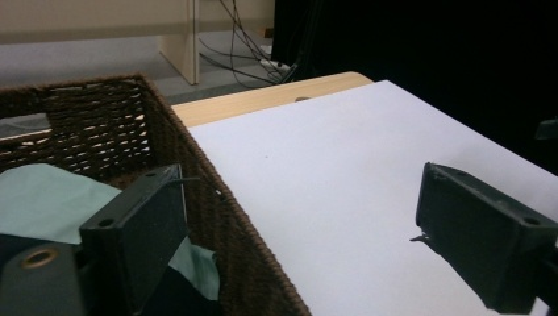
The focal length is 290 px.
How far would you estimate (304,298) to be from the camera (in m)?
0.270

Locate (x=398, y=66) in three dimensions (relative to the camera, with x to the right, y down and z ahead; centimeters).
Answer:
(52.9, -40.9, 126.7)

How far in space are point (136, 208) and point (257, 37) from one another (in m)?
2.799

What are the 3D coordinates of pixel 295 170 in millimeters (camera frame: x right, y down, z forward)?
(23, 17, 404)

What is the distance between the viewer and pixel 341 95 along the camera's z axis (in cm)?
60.6

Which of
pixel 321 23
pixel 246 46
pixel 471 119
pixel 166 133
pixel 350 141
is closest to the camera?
pixel 166 133

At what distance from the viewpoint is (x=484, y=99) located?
1.046 metres

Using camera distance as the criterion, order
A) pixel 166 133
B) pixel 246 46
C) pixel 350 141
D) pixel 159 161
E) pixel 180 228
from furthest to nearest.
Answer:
pixel 246 46
pixel 350 141
pixel 159 161
pixel 166 133
pixel 180 228

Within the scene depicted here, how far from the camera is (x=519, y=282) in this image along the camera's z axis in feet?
0.213

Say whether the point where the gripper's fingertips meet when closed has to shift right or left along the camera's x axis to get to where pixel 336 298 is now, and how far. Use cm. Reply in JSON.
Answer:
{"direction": "right", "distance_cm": 4.6}

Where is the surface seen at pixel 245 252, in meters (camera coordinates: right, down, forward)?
(-0.022, 0.060, 0.184)

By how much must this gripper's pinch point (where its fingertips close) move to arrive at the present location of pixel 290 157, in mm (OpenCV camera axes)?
(7, -9, 309)

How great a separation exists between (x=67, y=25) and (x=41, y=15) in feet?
0.313

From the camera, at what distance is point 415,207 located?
39.6 centimetres

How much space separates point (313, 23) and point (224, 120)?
1.194 m

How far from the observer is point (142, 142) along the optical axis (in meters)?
0.352

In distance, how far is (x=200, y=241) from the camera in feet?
0.888

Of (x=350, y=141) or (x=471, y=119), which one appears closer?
(x=350, y=141)

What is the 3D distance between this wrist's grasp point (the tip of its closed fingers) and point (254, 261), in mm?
87

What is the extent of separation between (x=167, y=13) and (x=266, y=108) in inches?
52.46

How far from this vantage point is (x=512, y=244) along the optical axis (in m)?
0.063

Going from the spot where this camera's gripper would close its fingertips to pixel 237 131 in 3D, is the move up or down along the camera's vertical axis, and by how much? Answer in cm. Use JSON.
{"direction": "up", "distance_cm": 5.0}

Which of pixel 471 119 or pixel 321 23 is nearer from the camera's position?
pixel 471 119

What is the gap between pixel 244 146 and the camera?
1.387 ft

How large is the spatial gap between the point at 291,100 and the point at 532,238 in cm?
55.5

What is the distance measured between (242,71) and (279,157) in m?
1.802

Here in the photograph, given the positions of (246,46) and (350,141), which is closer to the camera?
(350,141)
